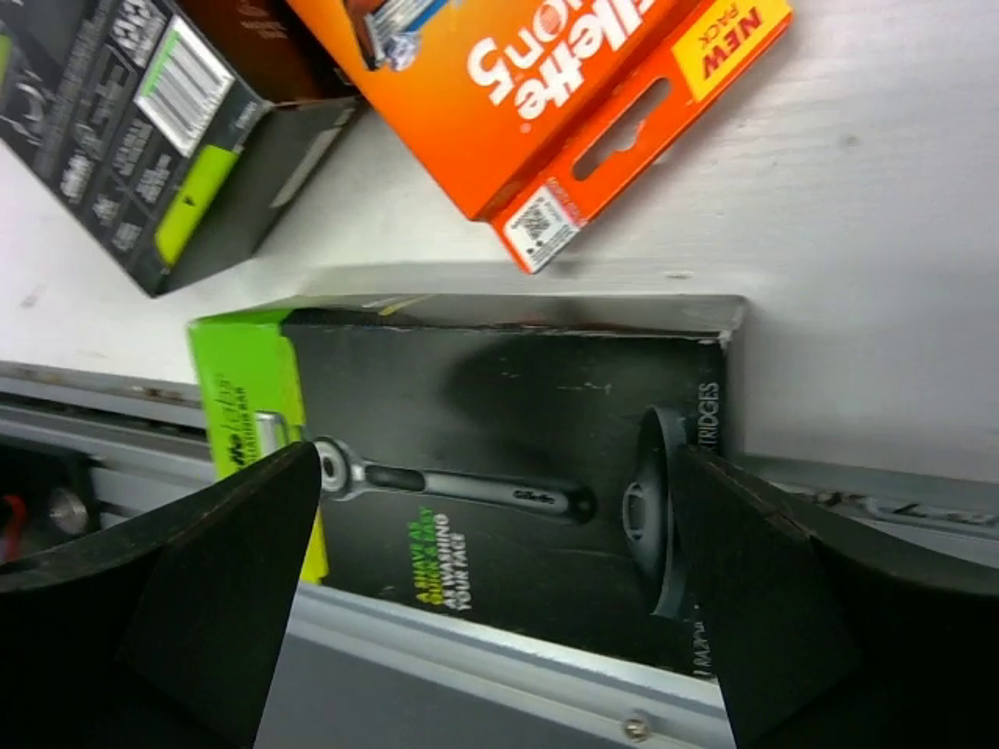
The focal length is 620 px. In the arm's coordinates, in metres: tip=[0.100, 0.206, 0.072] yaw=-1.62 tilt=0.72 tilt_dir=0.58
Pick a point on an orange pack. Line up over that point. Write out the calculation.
Orange pack: at (504, 92)
Spot straight below the gripper: (519, 422)
Offset right in the picture ≈ -0.021 m
Offset up in the picture ≈ 0.087 m
Picture right, in the arm's axes = (cos(yaw), sin(yaw)) = (cos(-1.62), sin(-1.62)) = (-0.049, -0.999)
Picture up, in the arm's axes = (-sin(yaw), cos(yaw)) = (0.999, -0.049)
Move = offset right · picture right + offset up · picture up = -0.021 · (-0.049, -0.999) + 0.087 · (0.999, -0.049) = (0.088, 0.017) m
New position = tip + move = (0.100, 0.206) + (0.088, 0.017) = (0.188, 0.223) m
Distance to move = √(0.088² + 0.017²) = 0.090 m
Lined up to begin with (within 0.02 m)? 0.090 ≥ 0.02, so no
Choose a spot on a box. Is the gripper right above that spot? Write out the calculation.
Box: at (175, 120)
Spot straight below the gripper: (519, 422)
Offset right in the picture ≈ -0.112 m
Offset up in the picture ≈ 0.080 m
Picture right, in the arm's axes = (cos(yaw), sin(yaw)) = (cos(-1.62), sin(-1.62)) = (-0.049, -0.999)
Picture up, in the arm's axes = (-sin(yaw), cos(yaw)) = (0.999, -0.049)
Move = offset right · picture right + offset up · picture up = -0.112 · (-0.049, -0.999) + 0.080 · (0.999, -0.049) = (0.085, 0.108) m
New position = tip + move = (0.100, 0.206) + (0.085, 0.108) = (0.185, 0.314) m
Distance to move = √(0.085² + 0.108²) = 0.137 m
Lined up (within 0.02 m)? 0.137 ≥ 0.02, so no
